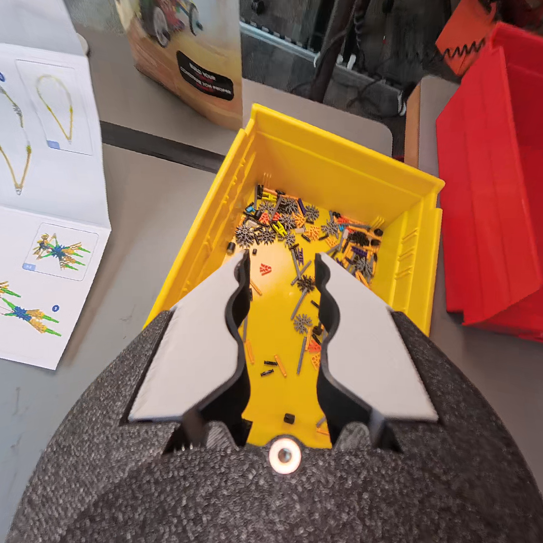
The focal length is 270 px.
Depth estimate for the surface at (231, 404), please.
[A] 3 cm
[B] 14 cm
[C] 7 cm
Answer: C
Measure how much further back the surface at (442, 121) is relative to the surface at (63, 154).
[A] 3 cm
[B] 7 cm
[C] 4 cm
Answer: B
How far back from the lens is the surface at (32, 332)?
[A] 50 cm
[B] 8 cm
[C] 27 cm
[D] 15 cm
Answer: C
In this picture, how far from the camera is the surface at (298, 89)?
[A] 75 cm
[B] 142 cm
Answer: B
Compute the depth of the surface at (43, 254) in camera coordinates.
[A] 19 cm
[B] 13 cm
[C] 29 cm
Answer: C
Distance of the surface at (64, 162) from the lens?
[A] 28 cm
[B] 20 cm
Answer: A
